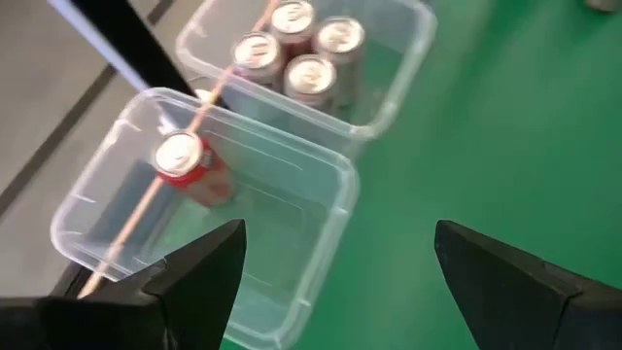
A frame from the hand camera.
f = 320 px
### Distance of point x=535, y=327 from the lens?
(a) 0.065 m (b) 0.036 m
(a) 0.065 m

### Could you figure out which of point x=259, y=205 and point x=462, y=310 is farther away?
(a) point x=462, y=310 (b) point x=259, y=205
(b) point x=259, y=205

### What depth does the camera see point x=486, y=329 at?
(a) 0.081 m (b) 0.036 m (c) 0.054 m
(a) 0.081 m

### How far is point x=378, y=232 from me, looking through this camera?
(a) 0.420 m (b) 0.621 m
(a) 0.420 m

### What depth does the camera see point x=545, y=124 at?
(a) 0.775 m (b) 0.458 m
(b) 0.458 m

